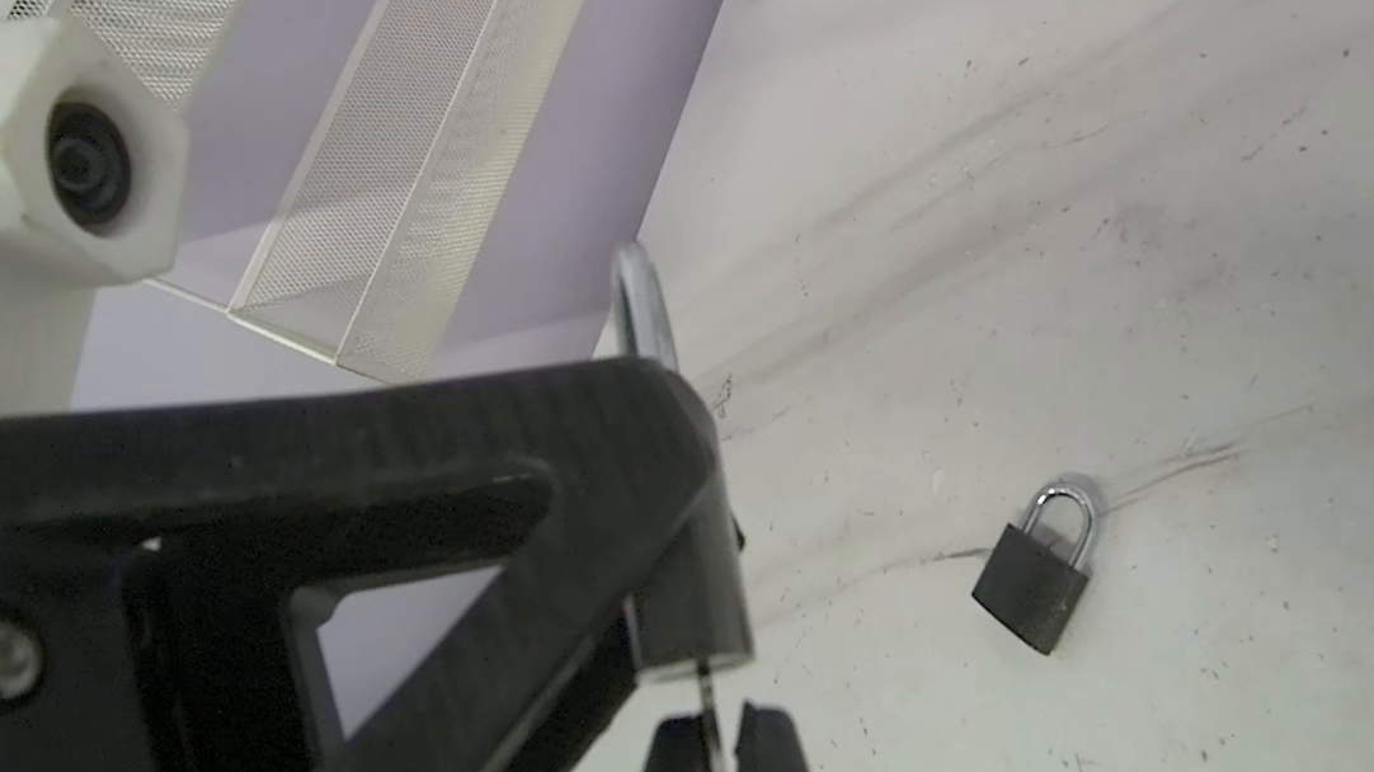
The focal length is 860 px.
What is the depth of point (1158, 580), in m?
0.267
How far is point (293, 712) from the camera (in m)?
0.111
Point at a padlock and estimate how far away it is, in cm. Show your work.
Location: (1031, 585)
Edge pixels: (1009, 628), (1084, 477)
Apparent size = √((1084 - 1009)² + (628 - 477)²) = 169 px
Physical size ≈ 5.4 cm
Distance from the camera = focal length × physical size / apparent size = 860 × 5.4 / 169 = 27.5 cm
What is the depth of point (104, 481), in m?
0.079
